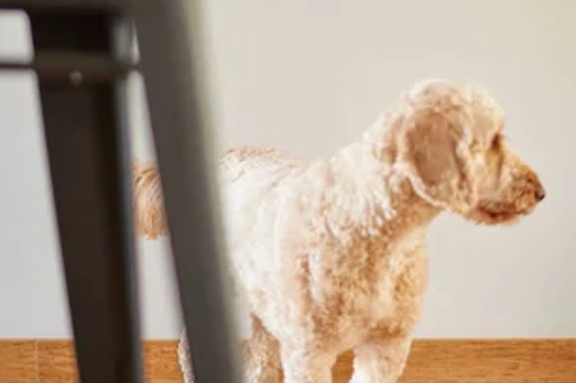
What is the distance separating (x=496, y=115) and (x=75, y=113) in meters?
1.20

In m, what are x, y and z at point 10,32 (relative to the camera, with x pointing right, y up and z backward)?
(-0.70, 0.40, -3.37)

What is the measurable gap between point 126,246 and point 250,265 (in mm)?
1336

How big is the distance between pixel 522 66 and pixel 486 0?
19 centimetres

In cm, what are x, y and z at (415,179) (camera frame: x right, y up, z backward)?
(21, 2, -220)

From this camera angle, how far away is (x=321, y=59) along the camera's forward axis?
10.9 ft

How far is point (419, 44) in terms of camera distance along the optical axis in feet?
10.8

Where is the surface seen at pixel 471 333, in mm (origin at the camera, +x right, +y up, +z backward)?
(470, -363, -3334)

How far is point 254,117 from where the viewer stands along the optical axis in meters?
3.35

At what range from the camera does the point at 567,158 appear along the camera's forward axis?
3272 millimetres

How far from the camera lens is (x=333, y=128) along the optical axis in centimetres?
333

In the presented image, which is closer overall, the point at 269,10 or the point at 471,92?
the point at 471,92

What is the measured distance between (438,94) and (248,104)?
1.17 meters

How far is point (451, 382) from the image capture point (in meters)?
3.34

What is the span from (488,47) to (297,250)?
3.68 ft

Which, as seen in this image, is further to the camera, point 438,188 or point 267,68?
point 267,68

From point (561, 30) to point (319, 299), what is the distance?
1.26 meters

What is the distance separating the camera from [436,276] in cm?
332

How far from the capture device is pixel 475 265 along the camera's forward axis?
10.9 ft

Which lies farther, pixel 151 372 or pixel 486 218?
pixel 151 372

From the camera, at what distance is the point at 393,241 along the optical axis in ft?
7.62
